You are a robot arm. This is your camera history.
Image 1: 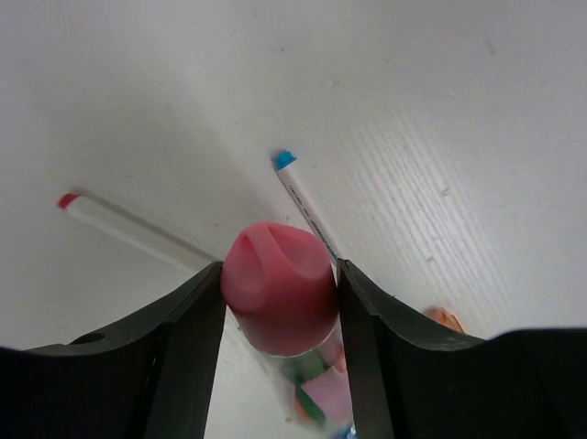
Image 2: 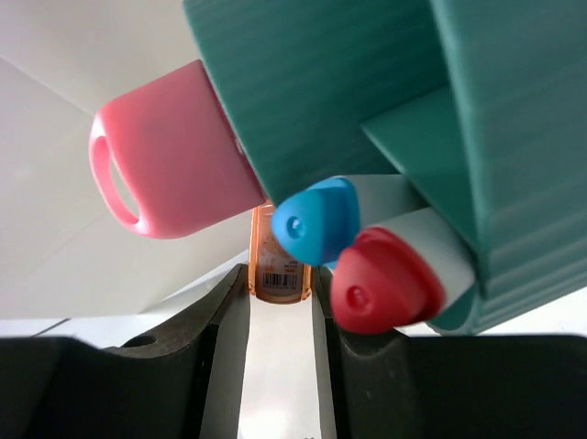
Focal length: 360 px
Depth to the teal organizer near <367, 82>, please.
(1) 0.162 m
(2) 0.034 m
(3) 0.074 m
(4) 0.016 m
(3) 0.074 m
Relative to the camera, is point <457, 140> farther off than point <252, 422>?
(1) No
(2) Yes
(1) No
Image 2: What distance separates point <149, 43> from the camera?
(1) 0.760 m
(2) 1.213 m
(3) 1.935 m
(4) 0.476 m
(4) 0.476 m
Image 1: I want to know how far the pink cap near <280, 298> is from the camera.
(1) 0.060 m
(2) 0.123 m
(2) 0.123 m
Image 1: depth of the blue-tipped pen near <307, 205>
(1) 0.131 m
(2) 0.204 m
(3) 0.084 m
(2) 0.204 m
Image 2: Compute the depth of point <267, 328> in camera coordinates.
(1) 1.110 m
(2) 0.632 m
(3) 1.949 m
(1) 1.110 m
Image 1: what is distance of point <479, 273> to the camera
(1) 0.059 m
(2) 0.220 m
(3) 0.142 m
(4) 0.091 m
(2) 0.220 m
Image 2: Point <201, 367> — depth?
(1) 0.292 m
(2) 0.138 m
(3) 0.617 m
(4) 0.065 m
(4) 0.065 m
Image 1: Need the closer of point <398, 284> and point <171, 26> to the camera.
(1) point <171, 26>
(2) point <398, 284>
(1) point <171, 26>
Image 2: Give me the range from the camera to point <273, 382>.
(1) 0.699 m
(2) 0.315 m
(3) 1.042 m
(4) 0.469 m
(3) 1.042 m
